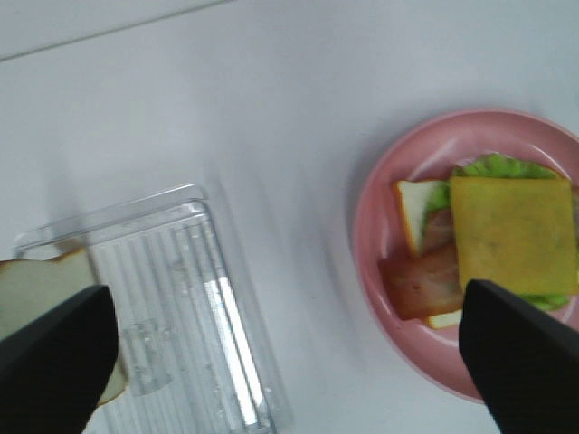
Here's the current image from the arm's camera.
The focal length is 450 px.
(1) Quick one: depth of the leaning bread slice located at (36, 289)? Roughly is fine. Write numbers in words.
Solution: Thirty centimetres
(2) my fingertips and the cheese located at (511, 231): how far apart? Roughly is fine. Write numbers in words.
Solution: Twenty-four centimetres
(3) From the wrist camera, does the plate located at (371, 227) show up left or right of the gripper?
Solution: Right
(4) How far left or right should I steer the arm to line up with the leaning bread slice located at (36, 289)? Roughly is fine. Write numbers in words.
Solution: Left: sixteen centimetres
(5) How far away along the pointing direction is the plate located at (371, 227) from the gripper fingertips? Roughly is fine. Write numbers in words.
Solution: Twenty centimetres
